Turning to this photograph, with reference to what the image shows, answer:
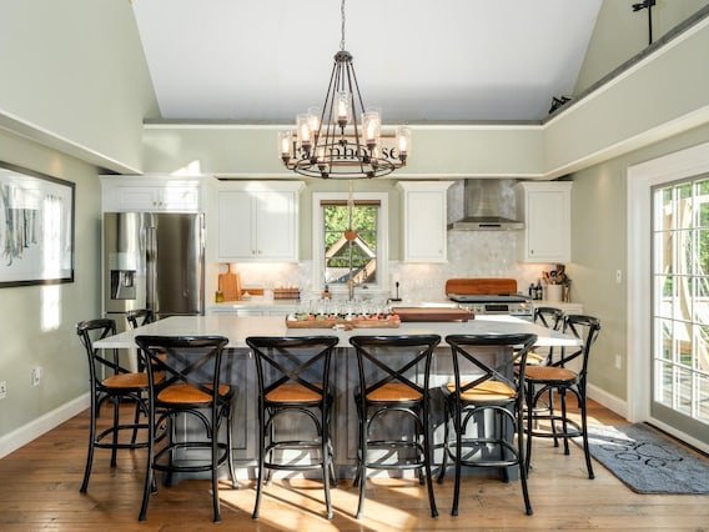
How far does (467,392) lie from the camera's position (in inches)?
118

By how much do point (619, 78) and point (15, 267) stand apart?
16.2 ft

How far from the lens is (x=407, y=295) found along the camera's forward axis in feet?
20.3

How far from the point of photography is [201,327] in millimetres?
3680

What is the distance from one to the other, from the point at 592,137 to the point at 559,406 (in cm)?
253

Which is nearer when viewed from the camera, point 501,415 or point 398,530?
point 398,530

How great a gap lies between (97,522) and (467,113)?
5132mm

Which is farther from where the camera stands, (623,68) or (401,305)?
(401,305)

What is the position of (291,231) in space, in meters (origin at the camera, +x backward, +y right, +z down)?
(-5.83, -0.70, -0.38)

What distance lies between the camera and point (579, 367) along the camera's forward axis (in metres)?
5.50

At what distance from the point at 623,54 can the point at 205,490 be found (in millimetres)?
5014

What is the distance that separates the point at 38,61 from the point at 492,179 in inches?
170

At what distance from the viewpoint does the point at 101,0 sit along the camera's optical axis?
4536 mm

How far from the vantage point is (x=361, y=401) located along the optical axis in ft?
9.76

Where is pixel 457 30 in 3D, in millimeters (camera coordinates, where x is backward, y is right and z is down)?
(-5158, 1021, -2330)

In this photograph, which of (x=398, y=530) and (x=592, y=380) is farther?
(x=592, y=380)

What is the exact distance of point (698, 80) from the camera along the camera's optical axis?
10.5 feet

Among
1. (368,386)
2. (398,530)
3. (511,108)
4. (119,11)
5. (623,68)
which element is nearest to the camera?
(398,530)

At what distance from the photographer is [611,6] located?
494 cm

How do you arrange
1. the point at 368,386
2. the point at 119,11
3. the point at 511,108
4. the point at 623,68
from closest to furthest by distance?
the point at 368,386 → the point at 623,68 → the point at 119,11 → the point at 511,108

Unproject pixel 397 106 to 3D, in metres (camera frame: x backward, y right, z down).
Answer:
(-5.84, 0.48, -1.78)

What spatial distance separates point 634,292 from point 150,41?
5241 millimetres

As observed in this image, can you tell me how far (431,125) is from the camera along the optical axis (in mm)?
5500
